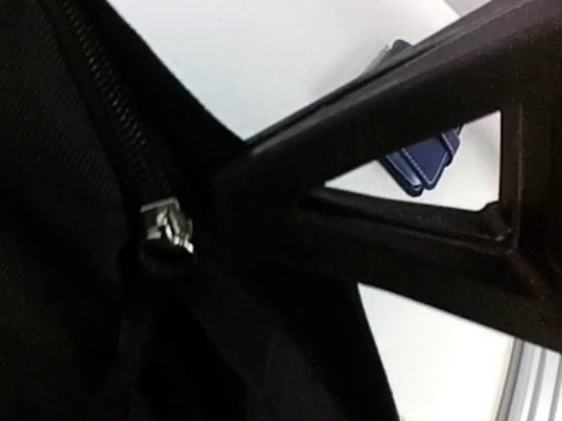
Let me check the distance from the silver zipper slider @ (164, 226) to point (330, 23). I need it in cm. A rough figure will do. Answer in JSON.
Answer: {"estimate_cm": 27}
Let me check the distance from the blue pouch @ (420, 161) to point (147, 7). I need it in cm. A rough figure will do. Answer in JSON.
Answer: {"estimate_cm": 19}
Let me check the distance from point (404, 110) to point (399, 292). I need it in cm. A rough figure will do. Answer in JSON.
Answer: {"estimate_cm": 3}
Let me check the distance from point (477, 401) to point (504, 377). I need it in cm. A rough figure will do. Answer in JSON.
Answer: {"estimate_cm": 4}
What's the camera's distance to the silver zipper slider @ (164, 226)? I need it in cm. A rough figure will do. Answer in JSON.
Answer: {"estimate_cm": 10}
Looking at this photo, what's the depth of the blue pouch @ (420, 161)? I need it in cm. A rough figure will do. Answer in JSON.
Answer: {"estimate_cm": 30}
